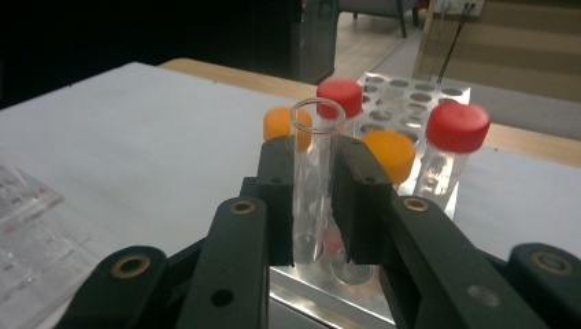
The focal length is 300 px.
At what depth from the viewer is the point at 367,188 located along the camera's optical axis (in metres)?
0.075

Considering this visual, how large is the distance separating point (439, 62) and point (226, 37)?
3.166 feet

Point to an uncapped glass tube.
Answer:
[314,178]

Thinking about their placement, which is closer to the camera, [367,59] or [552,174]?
[552,174]

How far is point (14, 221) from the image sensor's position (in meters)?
0.162

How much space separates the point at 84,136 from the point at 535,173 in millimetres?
500

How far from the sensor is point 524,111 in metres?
1.853

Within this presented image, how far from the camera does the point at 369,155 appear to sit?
90mm

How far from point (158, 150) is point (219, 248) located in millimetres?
310

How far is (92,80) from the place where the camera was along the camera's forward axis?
49.8cm

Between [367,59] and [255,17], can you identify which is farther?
[367,59]

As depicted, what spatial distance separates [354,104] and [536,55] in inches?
56.91

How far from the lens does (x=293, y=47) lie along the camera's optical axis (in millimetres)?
1494

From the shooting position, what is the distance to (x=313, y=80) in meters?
1.864

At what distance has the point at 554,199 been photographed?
26.5 centimetres

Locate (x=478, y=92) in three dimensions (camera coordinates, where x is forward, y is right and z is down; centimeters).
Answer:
(208.3, 132.8, -50.5)

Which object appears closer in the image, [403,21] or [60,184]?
[60,184]

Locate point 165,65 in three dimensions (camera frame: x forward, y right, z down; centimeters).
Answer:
(60.2, -25.4, -20.1)
